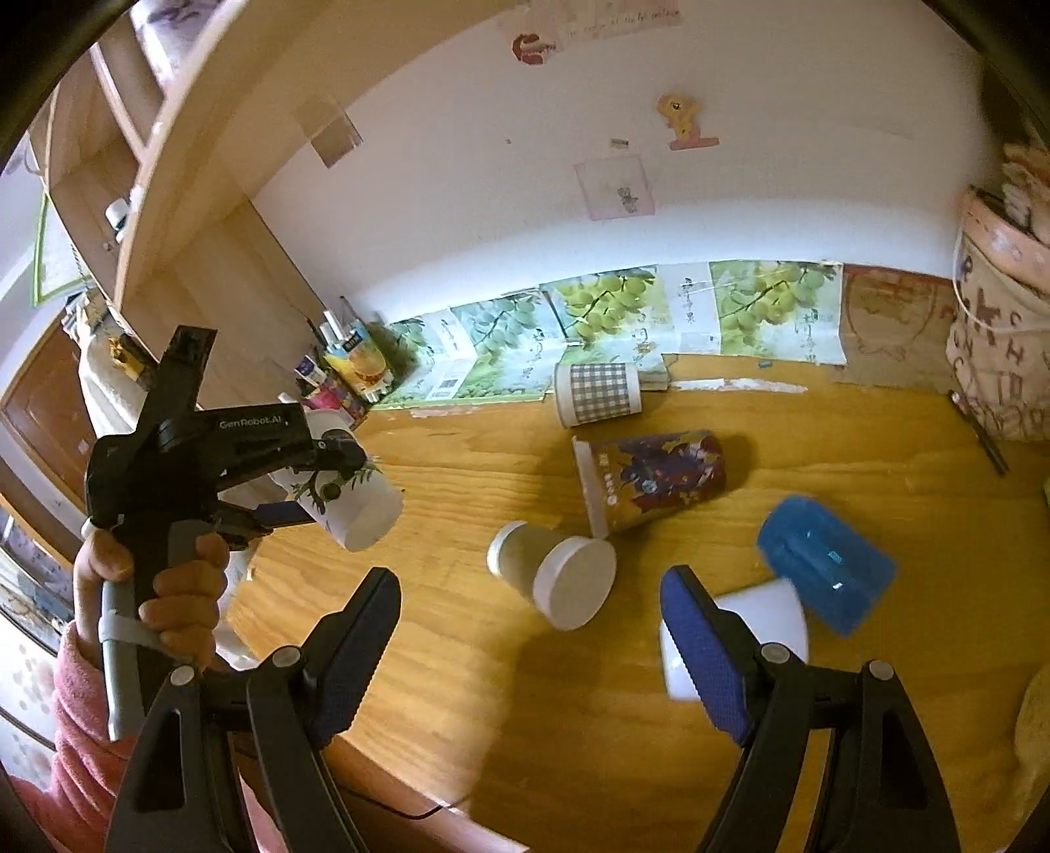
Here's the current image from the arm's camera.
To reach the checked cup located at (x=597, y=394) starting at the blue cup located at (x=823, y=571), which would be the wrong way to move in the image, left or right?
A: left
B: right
B

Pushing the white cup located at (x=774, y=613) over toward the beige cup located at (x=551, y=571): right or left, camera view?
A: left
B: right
A

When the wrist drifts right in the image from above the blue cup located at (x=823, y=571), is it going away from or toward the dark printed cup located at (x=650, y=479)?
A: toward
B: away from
B

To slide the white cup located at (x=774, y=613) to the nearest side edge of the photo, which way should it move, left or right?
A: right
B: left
A

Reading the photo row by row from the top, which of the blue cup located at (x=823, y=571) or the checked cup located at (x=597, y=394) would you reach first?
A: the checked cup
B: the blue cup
A

